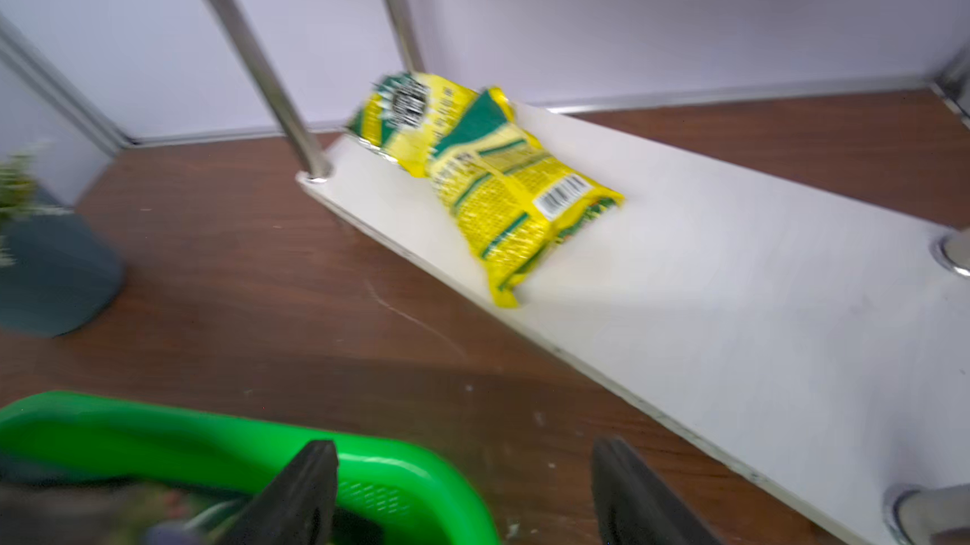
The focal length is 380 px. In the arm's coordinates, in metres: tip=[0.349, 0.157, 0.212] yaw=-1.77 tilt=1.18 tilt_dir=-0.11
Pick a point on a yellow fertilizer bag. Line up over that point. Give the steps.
Yellow fertilizer bag: at (415, 106)
Where the gripper would land: (494, 521)
Offset right in the picture: about -0.042 m
Offset up in the picture: about 0.290 m
Picture right, in the arm's axes = (cos(yaw), sin(yaw)) = (cos(-1.77), sin(-1.77)) = (-0.198, -0.980)
Picture up, in the arm's axes = (-sin(yaw), cos(yaw)) = (0.980, -0.198)
Move = offset right * picture right + offset up * picture up = -0.042 * (-0.198, -0.980) + 0.290 * (0.980, -0.198) = (0.293, -0.016) m
New position = tip + move = (0.349, 0.157) + (0.293, -0.016) = (0.642, 0.141) m
Distance to move = sqrt(0.293^2 + (-0.016)^2) = 0.293 m
Lined up before moving (within 0.02 m)? 0.293 >= 0.02, so no
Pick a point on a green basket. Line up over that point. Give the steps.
Green basket: at (108, 437)
Where the gripper would land: (494, 521)
Offset right in the picture: about -0.240 m
Offset up in the picture: about 0.044 m
Picture right, in the arm's axes = (cos(yaw), sin(yaw)) = (cos(-1.77), sin(-1.77)) = (-0.198, -0.980)
Picture up, in the arm's axes = (-sin(yaw), cos(yaw)) = (0.980, -0.198)
Move = offset right * picture right + offset up * picture up = -0.240 * (-0.198, -0.980) + 0.044 * (0.980, -0.198) = (0.091, 0.226) m
New position = tip + move = (0.349, 0.157) + (0.091, 0.226) = (0.440, 0.383) m
Distance to move = sqrt(0.091^2 + 0.226^2) = 0.244 m
Lined up before moving (within 0.02 m)? 0.244 >= 0.02, so no
